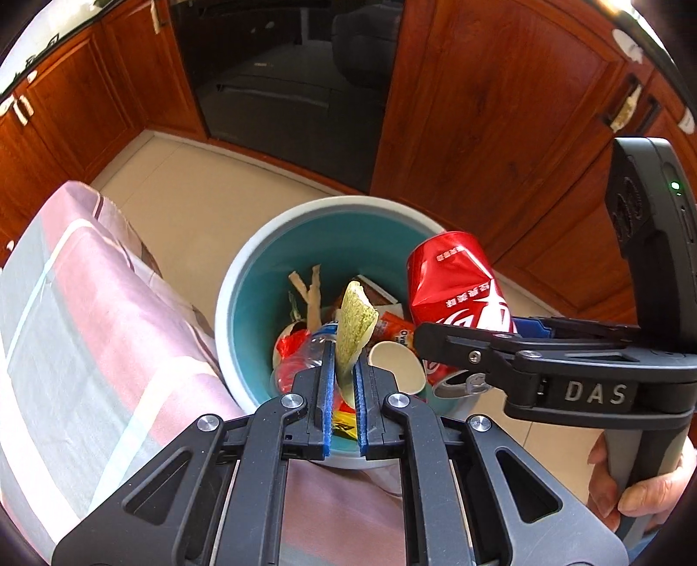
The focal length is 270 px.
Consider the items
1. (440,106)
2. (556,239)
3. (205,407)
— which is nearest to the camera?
(205,407)

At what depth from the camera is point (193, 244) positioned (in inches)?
27.93

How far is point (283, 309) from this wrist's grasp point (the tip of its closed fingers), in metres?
0.199

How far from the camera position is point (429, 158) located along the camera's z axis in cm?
46.0

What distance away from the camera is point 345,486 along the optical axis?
13.0 cm

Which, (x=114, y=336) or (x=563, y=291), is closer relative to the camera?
(x=114, y=336)

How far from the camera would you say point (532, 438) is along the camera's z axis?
0.530 meters

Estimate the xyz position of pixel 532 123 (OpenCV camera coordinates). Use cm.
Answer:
(30.0, -24.8, 28.0)

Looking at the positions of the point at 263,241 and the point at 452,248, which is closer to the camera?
the point at 452,248

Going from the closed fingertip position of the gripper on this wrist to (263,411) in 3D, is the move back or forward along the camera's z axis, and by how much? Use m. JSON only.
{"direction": "back", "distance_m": 0.060}

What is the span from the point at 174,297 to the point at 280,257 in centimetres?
20.0

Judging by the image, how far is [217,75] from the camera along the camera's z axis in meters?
0.479

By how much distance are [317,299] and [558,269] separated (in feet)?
1.893

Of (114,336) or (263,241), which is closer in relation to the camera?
(114,336)

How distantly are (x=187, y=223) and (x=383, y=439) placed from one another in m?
0.866

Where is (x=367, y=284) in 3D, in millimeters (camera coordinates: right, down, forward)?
(34, 2, 345)

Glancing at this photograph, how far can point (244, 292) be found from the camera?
0.723 ft

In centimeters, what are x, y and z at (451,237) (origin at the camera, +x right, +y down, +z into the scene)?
(6.9, -2.8, 15.4)

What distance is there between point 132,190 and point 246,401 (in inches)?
43.02

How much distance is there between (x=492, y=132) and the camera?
0.338 metres

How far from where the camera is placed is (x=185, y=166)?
833mm

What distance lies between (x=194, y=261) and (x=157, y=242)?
181 millimetres

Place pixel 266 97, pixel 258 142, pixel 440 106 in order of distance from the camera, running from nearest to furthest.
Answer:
1. pixel 440 106
2. pixel 266 97
3. pixel 258 142

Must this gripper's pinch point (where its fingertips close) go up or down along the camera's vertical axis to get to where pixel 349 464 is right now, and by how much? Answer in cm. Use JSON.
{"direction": "down", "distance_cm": 9.0}

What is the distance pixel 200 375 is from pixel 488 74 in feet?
1.594

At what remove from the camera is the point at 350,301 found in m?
0.104

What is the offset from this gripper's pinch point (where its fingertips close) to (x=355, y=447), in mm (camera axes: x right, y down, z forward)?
(12, 94, 51)
